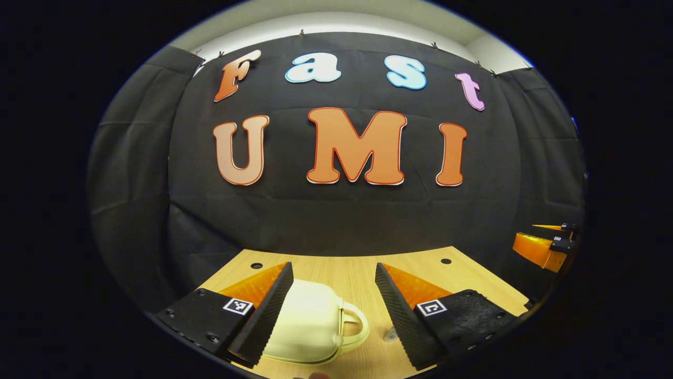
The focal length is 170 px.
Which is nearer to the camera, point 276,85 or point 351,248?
point 276,85

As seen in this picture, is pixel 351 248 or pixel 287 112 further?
pixel 351 248

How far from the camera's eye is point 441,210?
611 mm

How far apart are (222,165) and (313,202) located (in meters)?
0.434

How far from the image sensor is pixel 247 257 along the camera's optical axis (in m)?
0.679

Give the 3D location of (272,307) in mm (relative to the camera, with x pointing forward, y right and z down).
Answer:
(85, -44, 90)

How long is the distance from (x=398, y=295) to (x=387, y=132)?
57.4 cm

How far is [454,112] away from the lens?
0.489m

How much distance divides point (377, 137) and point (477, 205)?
54.4 cm

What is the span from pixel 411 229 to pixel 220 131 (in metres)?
0.952

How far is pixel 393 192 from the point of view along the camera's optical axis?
63.3 centimetres

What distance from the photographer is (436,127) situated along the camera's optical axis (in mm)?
533

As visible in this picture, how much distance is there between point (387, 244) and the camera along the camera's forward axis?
711 mm

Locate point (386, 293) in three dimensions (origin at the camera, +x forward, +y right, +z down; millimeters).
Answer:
(115, 43, 97)

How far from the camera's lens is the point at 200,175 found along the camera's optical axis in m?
0.600

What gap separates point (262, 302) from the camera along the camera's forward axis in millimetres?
79

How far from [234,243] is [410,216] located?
34.20 inches

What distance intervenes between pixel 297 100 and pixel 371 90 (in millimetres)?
268

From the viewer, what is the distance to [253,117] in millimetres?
526

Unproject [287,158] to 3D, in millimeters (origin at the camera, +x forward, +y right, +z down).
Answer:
(587, -176, -144)
